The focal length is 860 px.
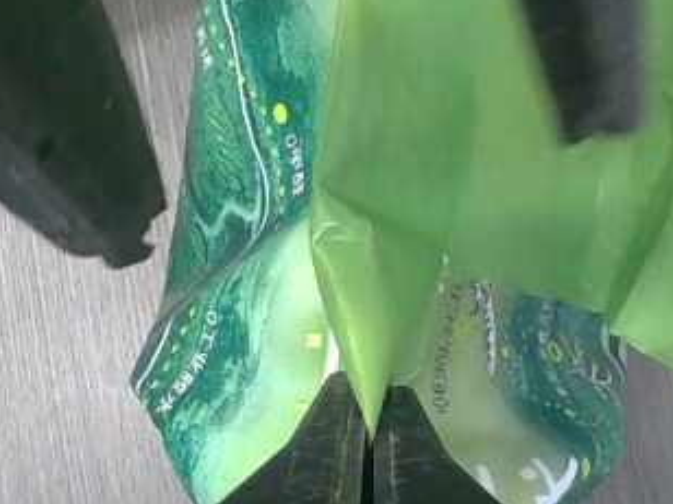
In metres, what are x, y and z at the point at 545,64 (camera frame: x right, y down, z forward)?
(0.016, -0.014, 0.064)

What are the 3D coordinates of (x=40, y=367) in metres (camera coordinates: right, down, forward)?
(-0.112, 0.044, 0.328)

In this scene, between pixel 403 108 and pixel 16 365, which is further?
pixel 16 365

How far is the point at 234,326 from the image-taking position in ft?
0.632

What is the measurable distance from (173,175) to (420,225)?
0.692 ft

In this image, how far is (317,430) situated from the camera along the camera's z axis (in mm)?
115

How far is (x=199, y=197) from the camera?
0.233 meters

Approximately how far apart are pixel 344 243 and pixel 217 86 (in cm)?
9.8

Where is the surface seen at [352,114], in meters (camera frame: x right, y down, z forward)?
(0.003, -0.022, 0.137)

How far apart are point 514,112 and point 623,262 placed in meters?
0.033

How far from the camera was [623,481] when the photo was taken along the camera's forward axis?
0.302m

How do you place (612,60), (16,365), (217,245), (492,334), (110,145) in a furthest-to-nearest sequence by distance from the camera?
(16,365) → (217,245) → (492,334) → (110,145) → (612,60)

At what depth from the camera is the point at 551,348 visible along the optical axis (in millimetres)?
192

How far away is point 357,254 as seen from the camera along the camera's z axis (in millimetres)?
130

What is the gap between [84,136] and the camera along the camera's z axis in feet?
0.264

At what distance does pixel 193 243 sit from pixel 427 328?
10.4 cm

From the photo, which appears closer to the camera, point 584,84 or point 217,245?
point 584,84

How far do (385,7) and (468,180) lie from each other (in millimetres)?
31

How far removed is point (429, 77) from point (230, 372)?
83mm

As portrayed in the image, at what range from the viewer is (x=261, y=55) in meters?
0.201

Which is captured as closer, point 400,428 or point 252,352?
point 400,428

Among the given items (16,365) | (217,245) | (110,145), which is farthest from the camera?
(16,365)

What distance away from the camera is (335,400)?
130 millimetres
